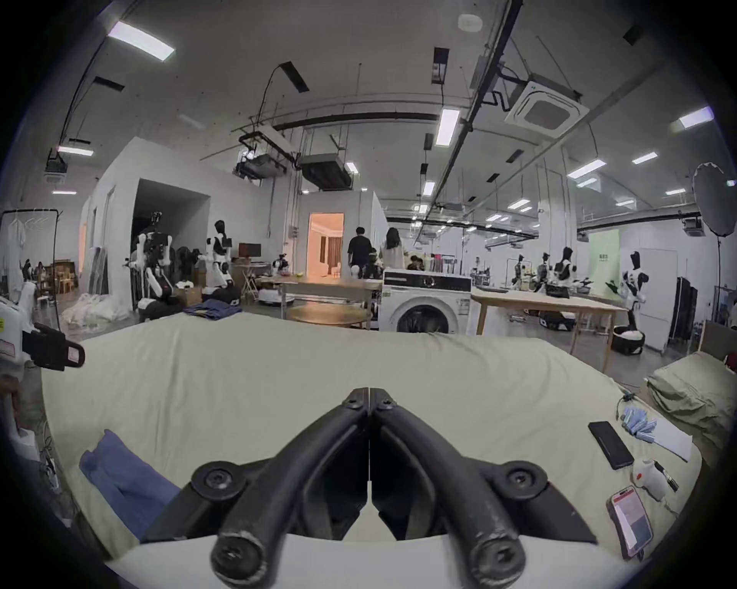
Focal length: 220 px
Operator: distance camera the surface at <314, 217>
[A] 11.37 m
[B] 6.77 m
Robot: B
Operator: How far does the camera sit from the surface at <481, 158>?
[A] 6.33 m
[B] 16.39 m
[C] 10.19 m
Robot: A
Operator: Let me know the depth of the surface at <474, 291>.
[A] 1.45 m
[B] 2.37 m
Robot: A
Operator: What's the z-distance of the surface at <441, 135> from the camera?
[A] 5.02 m
[B] 3.25 m
Robot: B
Operator: If I'm looking through this camera, how far away is the surface at <363, 121>?
[A] 9.86 m
[B] 2.66 m
[C] 5.13 m
Robot: C
Operator: What's the difference between how far the surface at <324, 240> is and how far the surface at <281, 426> is from the camera?
[A] 6.78 m
[B] 14.13 m
Robot: A
